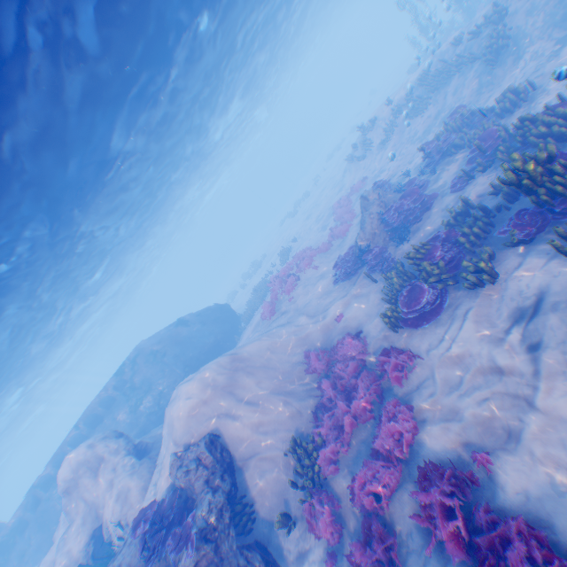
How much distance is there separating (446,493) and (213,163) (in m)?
40.2

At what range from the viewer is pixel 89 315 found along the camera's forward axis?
3136 centimetres

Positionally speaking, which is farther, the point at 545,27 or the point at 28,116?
the point at 545,27

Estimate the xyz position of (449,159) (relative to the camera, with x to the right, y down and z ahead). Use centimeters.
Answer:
(782, -586, 1334)

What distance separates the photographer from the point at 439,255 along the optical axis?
28.9 feet

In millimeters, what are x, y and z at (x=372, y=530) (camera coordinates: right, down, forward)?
(1864, 5164, 5934)

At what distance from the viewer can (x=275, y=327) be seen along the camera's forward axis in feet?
47.7

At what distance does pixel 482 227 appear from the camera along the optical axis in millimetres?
8375

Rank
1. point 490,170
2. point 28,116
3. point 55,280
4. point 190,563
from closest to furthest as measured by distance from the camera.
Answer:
1. point 190,563
2. point 28,116
3. point 490,170
4. point 55,280

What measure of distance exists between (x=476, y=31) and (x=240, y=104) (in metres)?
21.8

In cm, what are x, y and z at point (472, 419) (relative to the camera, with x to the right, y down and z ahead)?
(400, 287, 599)

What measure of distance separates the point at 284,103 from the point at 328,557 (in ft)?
253

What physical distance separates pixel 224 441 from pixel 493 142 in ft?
46.5

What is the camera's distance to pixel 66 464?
13000 mm

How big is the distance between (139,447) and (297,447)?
933 centimetres

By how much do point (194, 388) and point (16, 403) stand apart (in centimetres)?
3024

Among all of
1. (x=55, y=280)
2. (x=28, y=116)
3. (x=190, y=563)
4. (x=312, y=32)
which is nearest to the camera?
(x=190, y=563)

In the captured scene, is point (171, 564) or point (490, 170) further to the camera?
point (490, 170)

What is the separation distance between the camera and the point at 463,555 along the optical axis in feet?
15.5

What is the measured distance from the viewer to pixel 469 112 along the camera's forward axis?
13188 millimetres

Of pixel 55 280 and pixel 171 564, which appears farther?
pixel 55 280

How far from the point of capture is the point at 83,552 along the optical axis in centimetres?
1141

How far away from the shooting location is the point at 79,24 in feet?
25.9
